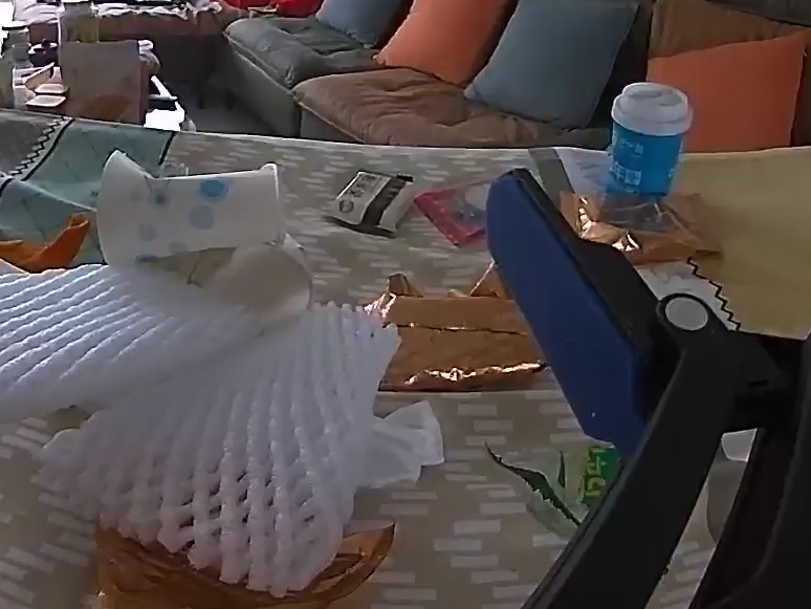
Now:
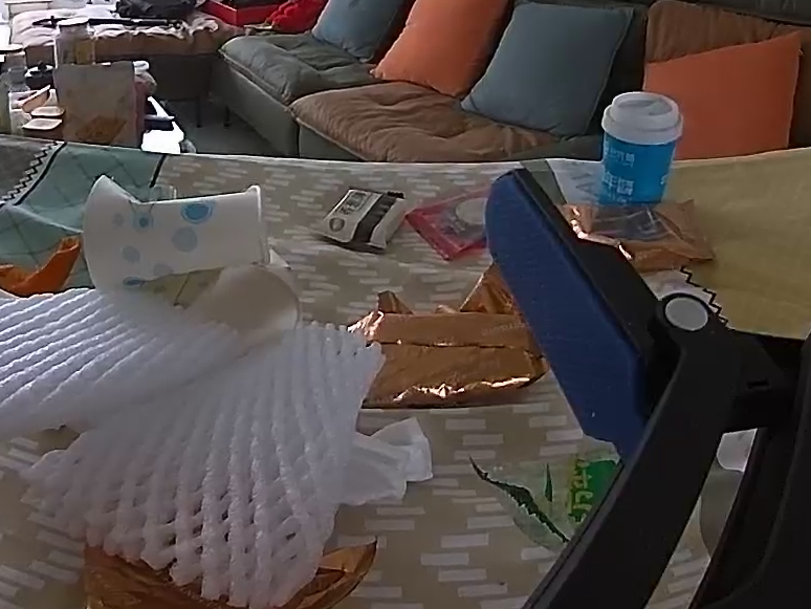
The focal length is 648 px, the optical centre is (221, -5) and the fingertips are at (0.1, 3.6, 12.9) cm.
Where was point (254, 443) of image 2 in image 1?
[272, 424]
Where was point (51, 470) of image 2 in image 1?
[65, 450]
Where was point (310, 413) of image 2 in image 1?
[329, 395]
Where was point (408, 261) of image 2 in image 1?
[417, 245]
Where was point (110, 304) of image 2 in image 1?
[124, 281]
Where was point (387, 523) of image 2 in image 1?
[401, 507]
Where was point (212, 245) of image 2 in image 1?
[228, 223]
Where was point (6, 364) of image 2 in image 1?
[21, 340]
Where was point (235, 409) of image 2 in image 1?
[252, 390]
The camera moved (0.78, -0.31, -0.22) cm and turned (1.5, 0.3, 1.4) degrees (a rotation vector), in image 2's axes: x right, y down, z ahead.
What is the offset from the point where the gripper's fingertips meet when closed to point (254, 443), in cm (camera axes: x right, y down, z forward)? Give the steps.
Same point in image 1: (272, 424)
Lens distortion: too large to triangulate
Depth by eye ≈ 15.5 cm
Right of the camera ≈ 1.0 cm
Down from the camera ≈ 13.0 cm
Offset = (right, down, depth) - fingertips = (1.0, 13.0, 15.5) - (0.1, 3.6, 12.9) = (0.9, 9.4, 2.6) cm
Is that point where the fingertips would close? no
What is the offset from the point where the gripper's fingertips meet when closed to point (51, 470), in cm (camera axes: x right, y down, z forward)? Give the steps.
Same point in image 1: (65, 450)
Lens distortion: too large to triangulate
Depth by eye ≈ 16.3 cm
Right of the camera ≈ -5.5 cm
Down from the camera ≈ 15.4 cm
Offset = (right, down, depth) - fingertips = (-5.5, 15.4, 16.3) - (0.1, 3.6, 12.9) = (-5.6, 11.8, 3.4) cm
Is that point where the fingertips would close? no
